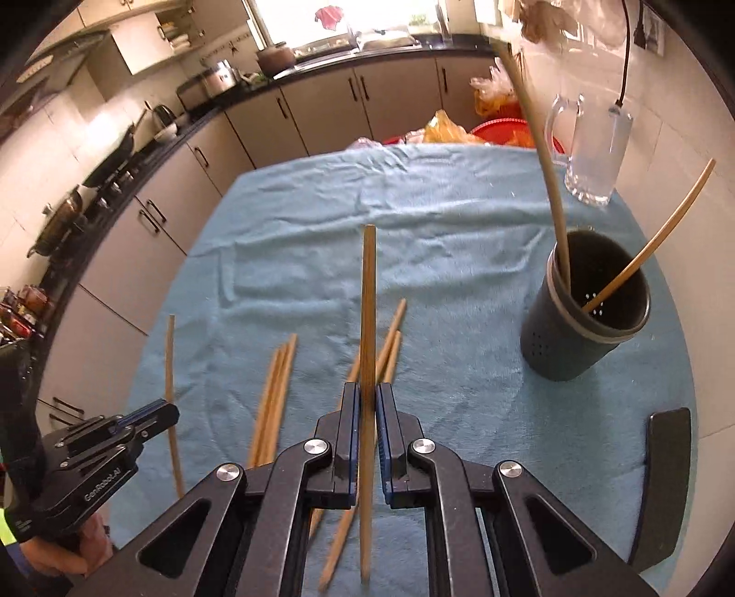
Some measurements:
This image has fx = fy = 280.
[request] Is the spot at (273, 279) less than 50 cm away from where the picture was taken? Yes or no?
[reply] yes
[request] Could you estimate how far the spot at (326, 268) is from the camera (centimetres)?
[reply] 30.4 cm
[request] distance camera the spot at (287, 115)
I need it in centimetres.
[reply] 110.7 cm
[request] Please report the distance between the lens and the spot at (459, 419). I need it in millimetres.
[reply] 200 mm
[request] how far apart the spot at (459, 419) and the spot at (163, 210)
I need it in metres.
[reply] 1.193 m
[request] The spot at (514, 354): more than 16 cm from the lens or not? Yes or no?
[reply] yes
